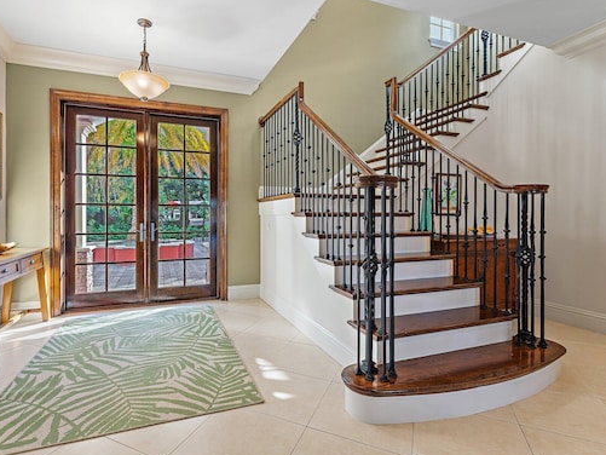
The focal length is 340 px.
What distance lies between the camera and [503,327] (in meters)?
2.57

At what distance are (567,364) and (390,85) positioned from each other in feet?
9.32

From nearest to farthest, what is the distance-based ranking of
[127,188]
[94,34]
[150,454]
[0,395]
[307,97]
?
1. [150,454]
2. [0,395]
3. [94,34]
4. [127,188]
5. [307,97]

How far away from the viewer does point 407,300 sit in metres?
2.54

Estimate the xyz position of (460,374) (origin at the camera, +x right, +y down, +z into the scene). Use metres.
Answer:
(0.89, 0.84, 2.04)

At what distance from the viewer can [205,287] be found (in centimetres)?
421

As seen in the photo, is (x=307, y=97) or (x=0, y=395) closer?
(x=0, y=395)

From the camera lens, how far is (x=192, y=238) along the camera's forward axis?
411 cm

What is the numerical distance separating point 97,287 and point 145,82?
7.82 ft

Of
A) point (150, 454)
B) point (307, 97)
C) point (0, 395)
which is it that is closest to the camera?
point (150, 454)

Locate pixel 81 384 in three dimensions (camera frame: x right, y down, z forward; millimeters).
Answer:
(-1442, 1015, 2089)

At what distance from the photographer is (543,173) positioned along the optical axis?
3735mm

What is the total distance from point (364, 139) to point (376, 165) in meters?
0.52

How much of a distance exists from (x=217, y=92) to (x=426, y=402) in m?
3.84

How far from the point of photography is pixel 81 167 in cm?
359

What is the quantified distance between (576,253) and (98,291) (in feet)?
16.5

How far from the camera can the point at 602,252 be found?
10.9ft

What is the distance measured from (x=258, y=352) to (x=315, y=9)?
9.27 feet

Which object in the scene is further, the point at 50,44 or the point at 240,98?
the point at 240,98

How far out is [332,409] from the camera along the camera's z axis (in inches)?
76.8

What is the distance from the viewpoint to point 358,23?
5042 mm

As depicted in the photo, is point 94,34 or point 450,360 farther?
point 94,34

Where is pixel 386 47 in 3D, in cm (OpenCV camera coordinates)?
(129, -284, 535)
